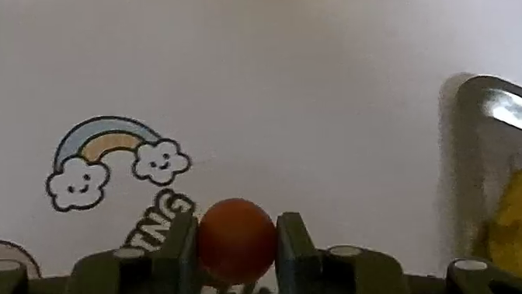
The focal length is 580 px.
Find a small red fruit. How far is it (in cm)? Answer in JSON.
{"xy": [237, 237], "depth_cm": 13.7}
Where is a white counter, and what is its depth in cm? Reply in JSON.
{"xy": [232, 15], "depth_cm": 29.0}
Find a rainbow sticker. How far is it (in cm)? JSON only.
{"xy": [116, 159], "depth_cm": 21.2}
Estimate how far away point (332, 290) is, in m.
0.102
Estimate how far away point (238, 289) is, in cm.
19.6
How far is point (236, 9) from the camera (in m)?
0.294
